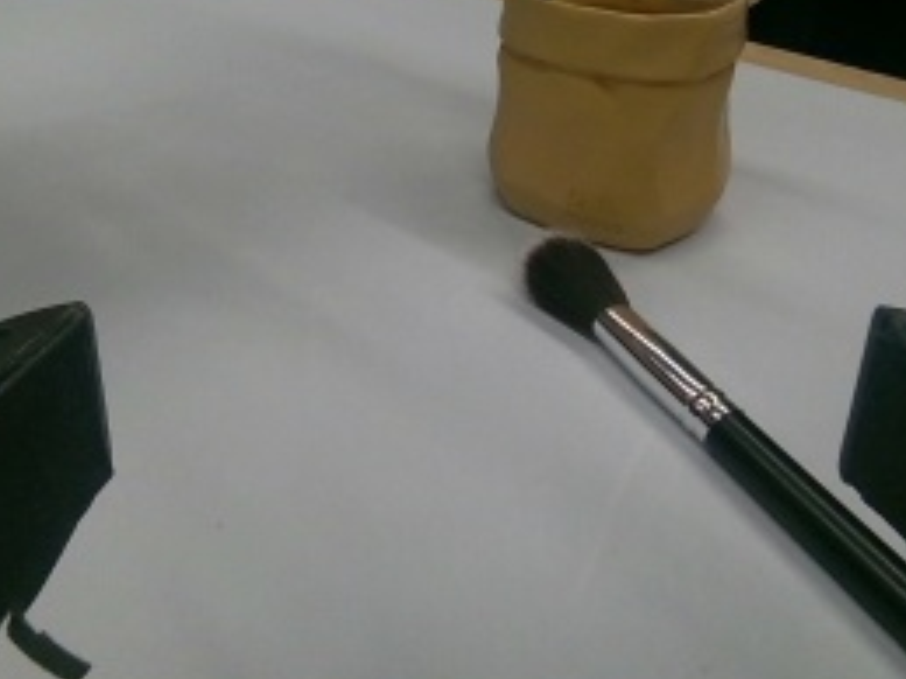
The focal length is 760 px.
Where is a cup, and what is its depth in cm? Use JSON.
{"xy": [610, 145], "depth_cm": 23.6}
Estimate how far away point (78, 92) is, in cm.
36.4
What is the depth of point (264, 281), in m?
0.24
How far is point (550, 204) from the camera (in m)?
0.26
